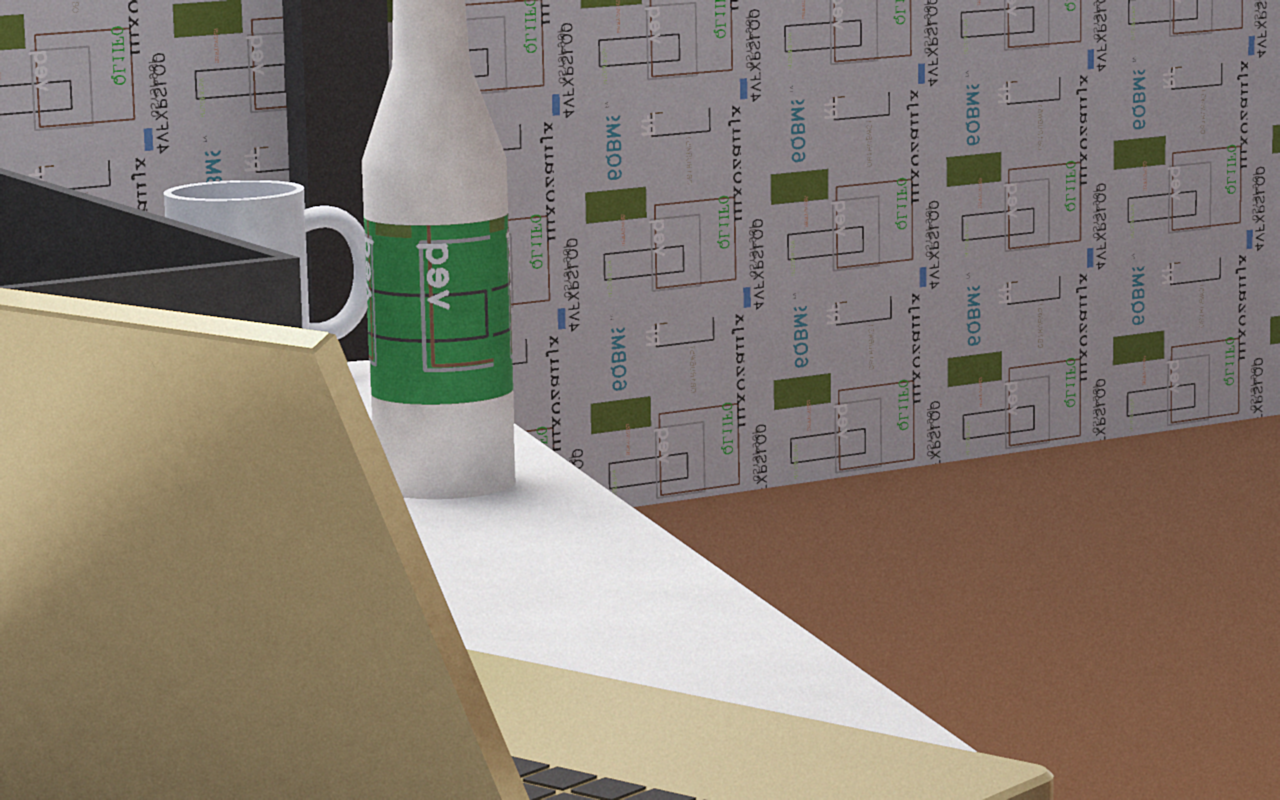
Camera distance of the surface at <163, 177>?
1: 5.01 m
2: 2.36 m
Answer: 1: 5.01 m
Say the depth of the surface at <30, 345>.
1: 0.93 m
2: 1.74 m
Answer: 1: 0.93 m
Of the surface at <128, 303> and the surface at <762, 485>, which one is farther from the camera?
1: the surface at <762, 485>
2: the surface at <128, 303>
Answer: 1: the surface at <762, 485>
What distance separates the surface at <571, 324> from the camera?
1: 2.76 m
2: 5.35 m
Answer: 2: 5.35 m
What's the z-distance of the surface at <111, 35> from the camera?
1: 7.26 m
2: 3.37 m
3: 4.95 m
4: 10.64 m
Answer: 3: 4.95 m
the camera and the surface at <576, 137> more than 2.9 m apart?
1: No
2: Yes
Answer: 2: Yes
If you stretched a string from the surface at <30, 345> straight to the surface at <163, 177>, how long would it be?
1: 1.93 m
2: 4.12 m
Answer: 2: 4.12 m
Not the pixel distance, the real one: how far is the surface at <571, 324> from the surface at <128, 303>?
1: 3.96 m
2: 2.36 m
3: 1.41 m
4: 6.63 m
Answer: 1: 3.96 m
